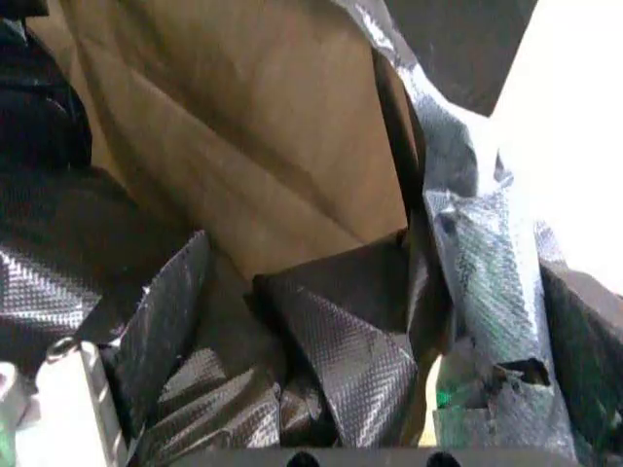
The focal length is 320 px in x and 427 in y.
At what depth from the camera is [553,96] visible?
1.219 feet

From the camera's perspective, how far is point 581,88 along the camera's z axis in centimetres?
35.7

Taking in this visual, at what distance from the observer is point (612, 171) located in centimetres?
38.3

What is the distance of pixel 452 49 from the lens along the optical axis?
0.36 meters

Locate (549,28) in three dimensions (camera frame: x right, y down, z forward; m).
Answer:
(0.267, -0.171, 0.346)

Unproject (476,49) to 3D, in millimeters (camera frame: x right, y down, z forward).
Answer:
(192, -159, 359)

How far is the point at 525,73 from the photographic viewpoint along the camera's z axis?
0.37 m

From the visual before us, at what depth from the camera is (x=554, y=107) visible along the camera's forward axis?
37.5 cm

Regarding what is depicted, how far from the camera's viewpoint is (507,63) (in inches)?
14.03

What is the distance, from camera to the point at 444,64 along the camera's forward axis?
14.52 inches

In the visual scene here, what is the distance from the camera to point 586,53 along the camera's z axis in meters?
0.34
